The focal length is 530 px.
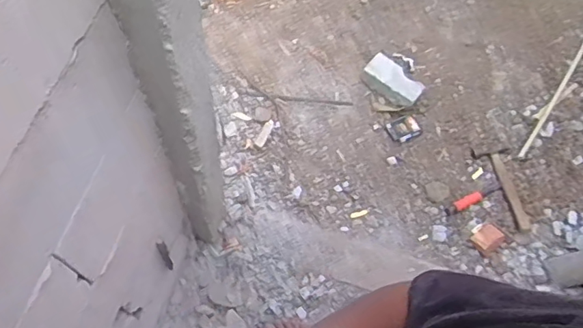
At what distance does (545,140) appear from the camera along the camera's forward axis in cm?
166.3

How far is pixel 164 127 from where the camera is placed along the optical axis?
36.80 inches

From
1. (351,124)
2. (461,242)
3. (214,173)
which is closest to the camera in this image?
(214,173)

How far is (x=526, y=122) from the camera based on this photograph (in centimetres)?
168.0

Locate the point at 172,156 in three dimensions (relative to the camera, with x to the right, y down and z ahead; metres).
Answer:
(-0.231, -0.015, 1.024)

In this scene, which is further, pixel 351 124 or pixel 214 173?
pixel 351 124

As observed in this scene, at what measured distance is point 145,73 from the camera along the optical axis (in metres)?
0.804

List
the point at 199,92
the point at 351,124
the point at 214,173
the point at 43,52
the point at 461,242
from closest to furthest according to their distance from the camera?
the point at 43,52 < the point at 199,92 < the point at 214,173 < the point at 461,242 < the point at 351,124

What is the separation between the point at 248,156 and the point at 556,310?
134.6 cm

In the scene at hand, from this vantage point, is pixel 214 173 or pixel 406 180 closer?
pixel 214 173

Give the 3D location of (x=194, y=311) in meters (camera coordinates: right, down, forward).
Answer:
(-0.259, 0.394, 1.408)

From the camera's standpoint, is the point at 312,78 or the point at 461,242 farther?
the point at 312,78

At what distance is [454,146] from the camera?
1.649 metres

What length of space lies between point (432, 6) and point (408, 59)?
25.5 centimetres

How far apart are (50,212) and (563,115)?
1560 millimetres

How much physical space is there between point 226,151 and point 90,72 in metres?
1.001

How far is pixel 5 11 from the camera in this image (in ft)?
1.505

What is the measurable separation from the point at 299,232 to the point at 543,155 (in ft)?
2.501

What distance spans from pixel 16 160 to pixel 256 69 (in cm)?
125.2

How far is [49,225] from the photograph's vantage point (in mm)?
666

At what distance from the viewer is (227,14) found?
184.7cm

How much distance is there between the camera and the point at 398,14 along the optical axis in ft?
6.057

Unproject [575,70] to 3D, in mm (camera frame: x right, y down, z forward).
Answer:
(893, -297, 1752)
